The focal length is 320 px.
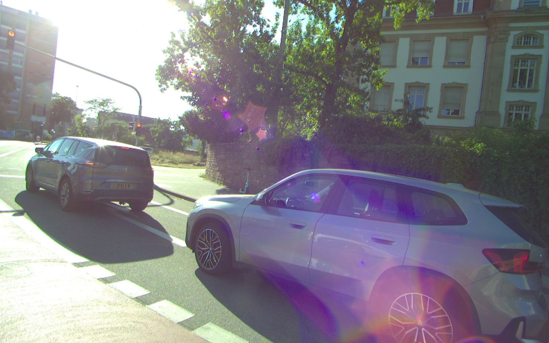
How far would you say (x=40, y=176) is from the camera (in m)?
8.43

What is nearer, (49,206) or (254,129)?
(49,206)

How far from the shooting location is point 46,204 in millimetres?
7722

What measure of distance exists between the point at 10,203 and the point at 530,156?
12.4 meters

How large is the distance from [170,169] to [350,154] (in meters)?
20.5

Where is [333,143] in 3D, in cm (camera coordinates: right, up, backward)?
(218, 99, -1173)

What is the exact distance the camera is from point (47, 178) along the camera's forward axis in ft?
26.2

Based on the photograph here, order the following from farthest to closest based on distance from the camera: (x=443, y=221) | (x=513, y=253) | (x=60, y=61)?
(x=60, y=61) → (x=443, y=221) → (x=513, y=253)

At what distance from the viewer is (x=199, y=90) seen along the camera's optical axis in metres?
19.3

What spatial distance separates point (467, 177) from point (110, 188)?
8937 millimetres

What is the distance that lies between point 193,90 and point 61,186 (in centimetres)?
1247

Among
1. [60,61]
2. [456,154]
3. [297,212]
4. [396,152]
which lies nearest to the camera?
[297,212]

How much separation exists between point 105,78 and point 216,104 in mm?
6394

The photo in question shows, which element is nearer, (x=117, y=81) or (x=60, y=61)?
(x=60, y=61)

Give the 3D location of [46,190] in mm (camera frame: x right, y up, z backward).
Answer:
(-5812, -470, -8127)

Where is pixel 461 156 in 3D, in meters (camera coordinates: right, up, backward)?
(5.19, 0.39, -8.86)

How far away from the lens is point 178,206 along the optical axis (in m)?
10.3

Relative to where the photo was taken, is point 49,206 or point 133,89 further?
point 133,89

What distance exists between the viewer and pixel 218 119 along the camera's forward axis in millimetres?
18908

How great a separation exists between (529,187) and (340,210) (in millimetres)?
7168

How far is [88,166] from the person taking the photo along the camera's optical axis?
691 centimetres

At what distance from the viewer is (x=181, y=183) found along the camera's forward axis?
1687 cm

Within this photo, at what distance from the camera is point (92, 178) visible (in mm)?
6802
